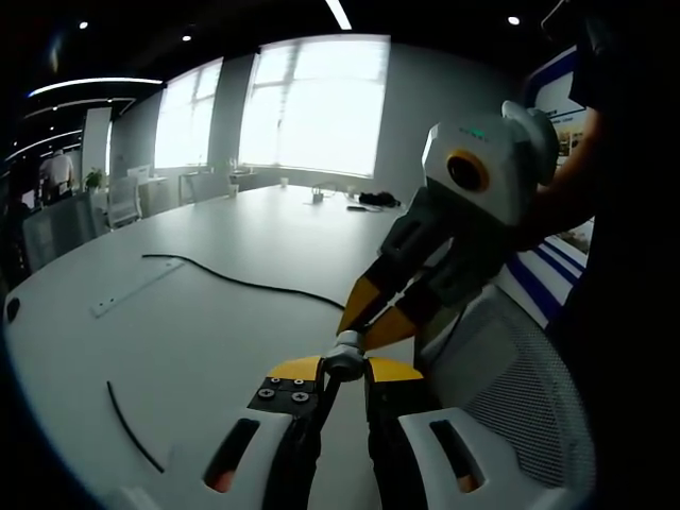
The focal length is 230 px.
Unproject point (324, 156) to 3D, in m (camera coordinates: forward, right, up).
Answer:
(2.507, -0.231, 1.214)

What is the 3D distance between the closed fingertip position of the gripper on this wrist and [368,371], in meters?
0.02

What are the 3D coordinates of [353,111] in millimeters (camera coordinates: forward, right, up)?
(2195, 108, 1689)

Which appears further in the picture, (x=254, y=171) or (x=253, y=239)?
(x=254, y=171)

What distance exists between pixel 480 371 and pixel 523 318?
0.09 metres

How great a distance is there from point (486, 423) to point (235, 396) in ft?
1.00

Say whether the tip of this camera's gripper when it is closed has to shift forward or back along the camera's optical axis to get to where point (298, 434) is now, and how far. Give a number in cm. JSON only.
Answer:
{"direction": "back", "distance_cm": 6.1}

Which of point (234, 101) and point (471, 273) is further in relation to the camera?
point (234, 101)

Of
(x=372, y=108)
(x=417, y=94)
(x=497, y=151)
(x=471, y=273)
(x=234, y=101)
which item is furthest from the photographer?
(x=234, y=101)

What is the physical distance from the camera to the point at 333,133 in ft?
7.76

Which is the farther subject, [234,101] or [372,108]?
[234,101]

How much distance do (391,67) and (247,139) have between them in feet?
7.06

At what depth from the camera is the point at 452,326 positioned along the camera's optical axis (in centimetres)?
30.3

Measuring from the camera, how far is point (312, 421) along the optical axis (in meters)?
0.06

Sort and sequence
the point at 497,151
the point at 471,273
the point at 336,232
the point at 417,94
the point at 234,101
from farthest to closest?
the point at 234,101 → the point at 417,94 → the point at 336,232 → the point at 471,273 → the point at 497,151

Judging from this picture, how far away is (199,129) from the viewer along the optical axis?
275.5cm

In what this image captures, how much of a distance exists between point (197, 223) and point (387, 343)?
0.93 m

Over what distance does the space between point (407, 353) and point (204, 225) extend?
0.84 m

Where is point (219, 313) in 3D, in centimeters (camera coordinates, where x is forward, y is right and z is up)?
(35.8, -22.7, -10.2)

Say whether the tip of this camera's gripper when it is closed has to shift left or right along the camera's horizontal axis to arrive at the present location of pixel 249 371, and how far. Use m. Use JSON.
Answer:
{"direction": "left", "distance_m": 0.136}

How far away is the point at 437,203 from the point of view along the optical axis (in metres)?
0.16

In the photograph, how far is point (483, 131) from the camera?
3.52 inches

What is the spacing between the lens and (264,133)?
8.490 feet

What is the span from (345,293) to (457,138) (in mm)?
418

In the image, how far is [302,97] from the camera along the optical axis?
2.27 metres

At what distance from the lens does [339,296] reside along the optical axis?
47.2cm

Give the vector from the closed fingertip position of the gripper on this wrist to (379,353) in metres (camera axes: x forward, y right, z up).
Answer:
(0.221, 0.054, -0.095)
